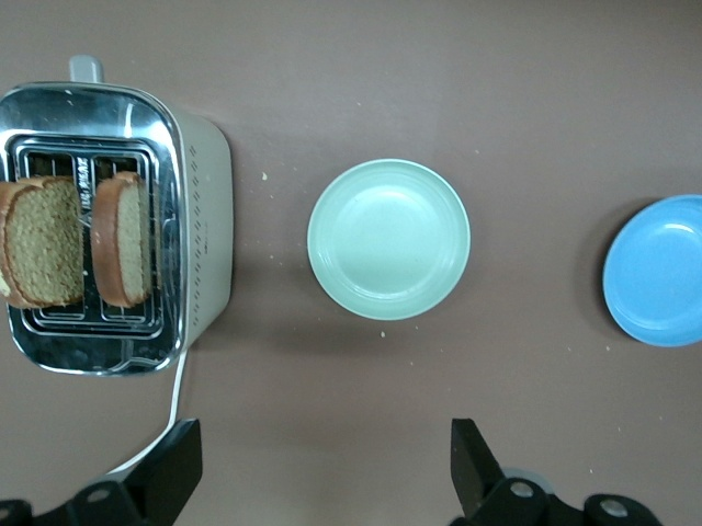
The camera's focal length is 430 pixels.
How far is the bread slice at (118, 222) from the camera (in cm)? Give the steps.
Actual span ≈ 10.3 cm
Edge pixels: (117, 173), (122, 306)
Apparent span = √((122 - 117)² + (306 - 173)²) = 133 px
Distance from the camera = focal length · actual span / apparent span = 430 · 10.3 / 133 = 33.3 cm
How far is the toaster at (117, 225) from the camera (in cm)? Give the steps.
Actual span ≈ 24.3 cm
Edge pixels: (113, 86), (123, 374)
Apparent span = √((123 - 113)² + (374 - 86)²) = 288 px
Distance from the camera = focal length · actual span / apparent span = 430 · 24.3 / 288 = 36.3 cm
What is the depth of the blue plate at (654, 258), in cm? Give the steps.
Actual span ≈ 18.4 cm
Edge pixels: (652, 205), (652, 344)
Apparent span = 344 - 205 = 139 px
Distance from the camera = focal length · actual span / apparent span = 430 · 18.4 / 139 = 56.9 cm
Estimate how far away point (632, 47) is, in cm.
50.3
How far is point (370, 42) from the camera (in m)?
0.494
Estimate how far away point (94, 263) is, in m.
0.312
